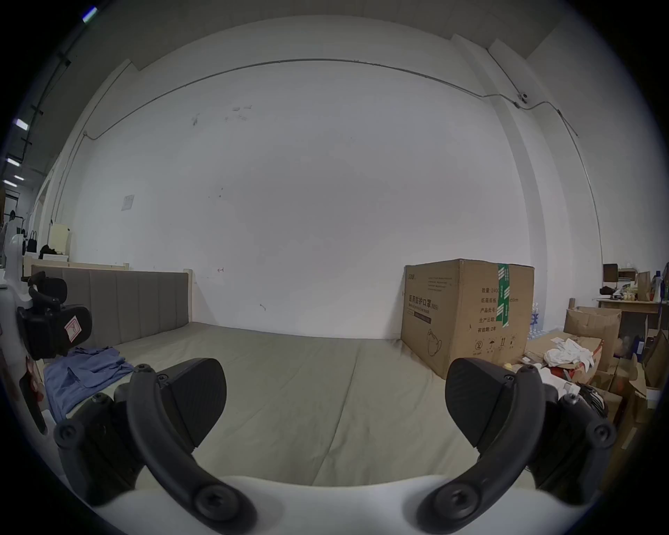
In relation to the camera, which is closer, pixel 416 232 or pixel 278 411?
pixel 278 411

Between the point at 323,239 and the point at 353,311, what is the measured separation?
501mm

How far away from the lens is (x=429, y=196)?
4.219 feet

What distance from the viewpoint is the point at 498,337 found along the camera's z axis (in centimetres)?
64.3

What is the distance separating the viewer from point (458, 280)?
67.2 cm

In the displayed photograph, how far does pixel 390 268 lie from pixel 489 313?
0.703m

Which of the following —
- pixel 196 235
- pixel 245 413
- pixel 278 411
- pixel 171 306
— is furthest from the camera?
pixel 196 235

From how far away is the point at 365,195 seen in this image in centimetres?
128.0

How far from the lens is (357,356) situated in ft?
3.016

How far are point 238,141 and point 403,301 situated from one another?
1775mm

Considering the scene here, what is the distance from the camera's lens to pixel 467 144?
1.309 m

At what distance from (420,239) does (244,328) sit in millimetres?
1352

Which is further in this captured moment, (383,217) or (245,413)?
(383,217)

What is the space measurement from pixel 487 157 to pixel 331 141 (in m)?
1.476

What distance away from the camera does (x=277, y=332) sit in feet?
4.032

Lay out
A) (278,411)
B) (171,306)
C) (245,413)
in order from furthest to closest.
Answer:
(171,306), (278,411), (245,413)

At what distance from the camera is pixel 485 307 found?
65.0 cm

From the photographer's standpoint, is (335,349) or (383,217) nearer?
(335,349)

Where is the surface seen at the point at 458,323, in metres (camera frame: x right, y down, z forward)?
(0.484, 0.215, 0.653)

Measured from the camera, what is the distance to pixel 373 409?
490 mm

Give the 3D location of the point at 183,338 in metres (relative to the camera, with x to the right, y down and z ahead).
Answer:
(-0.836, 0.389, 0.840)

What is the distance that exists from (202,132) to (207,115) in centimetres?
24.6

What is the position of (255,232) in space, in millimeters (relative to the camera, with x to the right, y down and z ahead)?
(-533, -236, 1257)
